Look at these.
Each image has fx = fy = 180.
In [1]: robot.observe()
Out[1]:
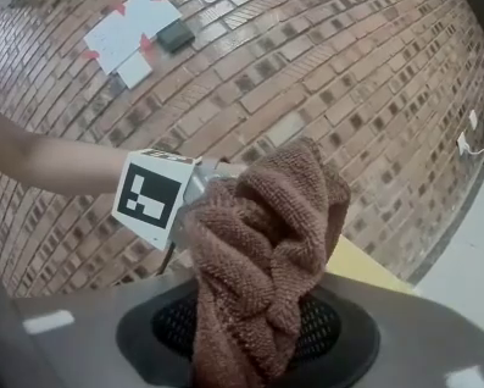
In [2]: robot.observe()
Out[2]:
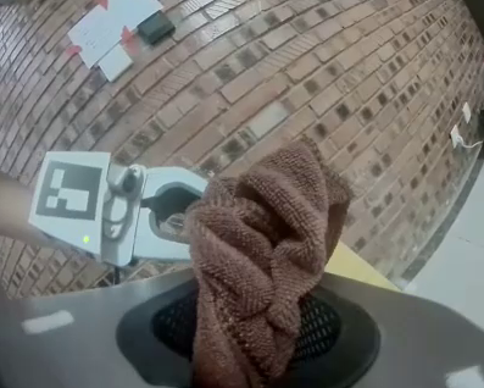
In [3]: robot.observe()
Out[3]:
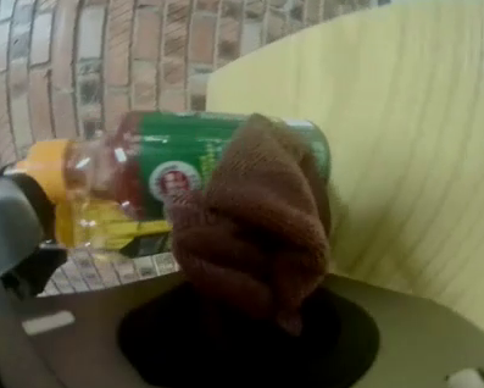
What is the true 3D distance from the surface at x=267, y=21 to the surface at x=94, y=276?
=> 90.5 centimetres.
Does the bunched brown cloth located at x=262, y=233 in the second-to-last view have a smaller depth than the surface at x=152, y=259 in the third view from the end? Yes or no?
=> Yes.
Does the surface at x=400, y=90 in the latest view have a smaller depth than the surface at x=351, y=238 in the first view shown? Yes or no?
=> Yes.
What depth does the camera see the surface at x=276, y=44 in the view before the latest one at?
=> 43.7 centimetres.
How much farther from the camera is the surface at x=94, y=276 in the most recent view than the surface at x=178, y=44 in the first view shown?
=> 7.2 centimetres.
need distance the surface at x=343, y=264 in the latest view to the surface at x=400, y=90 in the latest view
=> 9.7 centimetres.
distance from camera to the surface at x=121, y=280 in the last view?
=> 53.7 centimetres.
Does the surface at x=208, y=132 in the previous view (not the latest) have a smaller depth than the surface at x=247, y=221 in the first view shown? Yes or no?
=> No.
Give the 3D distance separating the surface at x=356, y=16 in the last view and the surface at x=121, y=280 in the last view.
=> 76.6 centimetres.
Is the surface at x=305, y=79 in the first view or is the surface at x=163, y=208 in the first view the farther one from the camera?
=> The surface at x=305, y=79 in the first view.
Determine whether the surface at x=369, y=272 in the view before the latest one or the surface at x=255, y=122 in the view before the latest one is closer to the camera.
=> The surface at x=369, y=272 in the view before the latest one.
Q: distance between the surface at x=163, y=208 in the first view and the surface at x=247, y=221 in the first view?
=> 12.2 centimetres.
